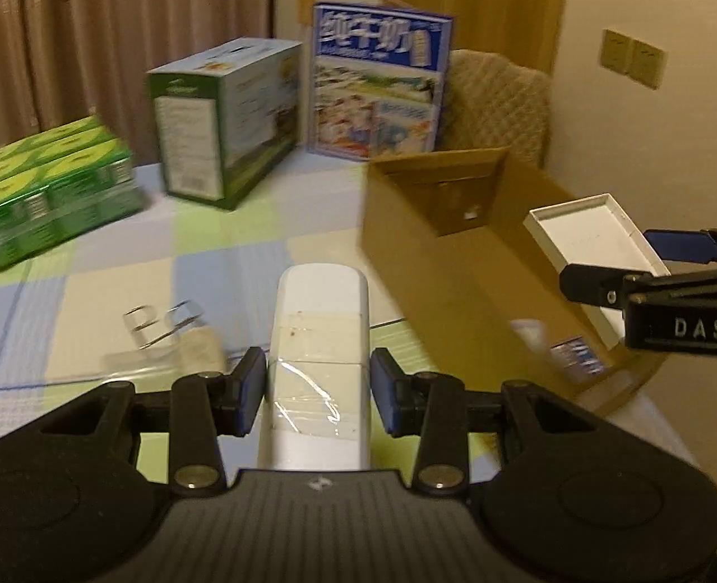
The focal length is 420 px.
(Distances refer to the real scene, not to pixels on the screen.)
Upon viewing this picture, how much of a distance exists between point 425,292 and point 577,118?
2.631ft

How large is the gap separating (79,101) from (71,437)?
5.114ft

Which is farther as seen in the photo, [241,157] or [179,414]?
[241,157]

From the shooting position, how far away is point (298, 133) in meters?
0.750

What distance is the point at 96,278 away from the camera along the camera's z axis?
44.9 cm

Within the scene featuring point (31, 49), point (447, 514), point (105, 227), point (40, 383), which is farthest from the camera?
point (31, 49)

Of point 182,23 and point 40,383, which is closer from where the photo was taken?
point 40,383

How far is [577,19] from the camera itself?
0.751 meters

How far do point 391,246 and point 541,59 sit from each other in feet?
2.562

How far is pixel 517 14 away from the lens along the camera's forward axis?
74.2 centimetres

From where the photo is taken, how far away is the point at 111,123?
48.73 inches

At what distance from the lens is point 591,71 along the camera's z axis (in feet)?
2.572

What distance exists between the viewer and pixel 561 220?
0.230 m

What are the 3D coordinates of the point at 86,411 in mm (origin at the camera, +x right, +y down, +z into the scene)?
(-61, 29, 78)

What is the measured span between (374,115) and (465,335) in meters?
0.471

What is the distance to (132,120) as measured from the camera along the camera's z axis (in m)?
1.270

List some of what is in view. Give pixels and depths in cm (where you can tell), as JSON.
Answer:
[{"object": "long white case", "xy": [319, 347], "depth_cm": 15.5}, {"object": "open cardboard box", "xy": [448, 245]}, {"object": "green-and-white carton", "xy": [226, 151], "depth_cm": 51.9}, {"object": "clear plastic box", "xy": [145, 357]}, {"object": "checked tablecloth", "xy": [117, 279], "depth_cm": 45.2}, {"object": "blue milk carton", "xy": [378, 83], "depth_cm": 62.8}]

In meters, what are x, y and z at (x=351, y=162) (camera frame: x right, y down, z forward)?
(-0.011, -0.232, 0.731)
